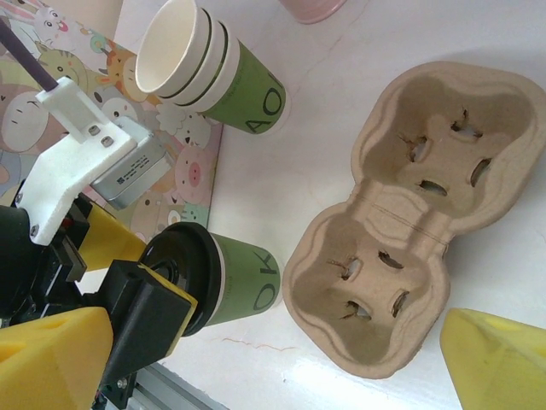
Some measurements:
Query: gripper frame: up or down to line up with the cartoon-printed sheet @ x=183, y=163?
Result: Go down.
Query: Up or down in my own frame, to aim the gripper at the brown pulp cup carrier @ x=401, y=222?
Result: It's down.
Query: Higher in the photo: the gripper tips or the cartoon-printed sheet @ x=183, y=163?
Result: In the photo, the cartoon-printed sheet @ x=183, y=163 appears higher than the gripper tips.
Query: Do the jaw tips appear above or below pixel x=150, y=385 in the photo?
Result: The jaw tips appear above pixel x=150, y=385 in the photo.
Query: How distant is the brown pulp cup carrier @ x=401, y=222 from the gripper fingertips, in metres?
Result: Roughly 0.149 m.
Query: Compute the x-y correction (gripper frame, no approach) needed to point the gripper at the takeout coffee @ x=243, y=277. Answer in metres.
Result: You'd move 0.025 m left and 0.100 m down.
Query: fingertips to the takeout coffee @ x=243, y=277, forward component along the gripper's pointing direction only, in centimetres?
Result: Around 14.4 cm forward.
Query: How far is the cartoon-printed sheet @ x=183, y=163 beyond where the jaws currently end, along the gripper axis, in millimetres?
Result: Approx. 290 mm.
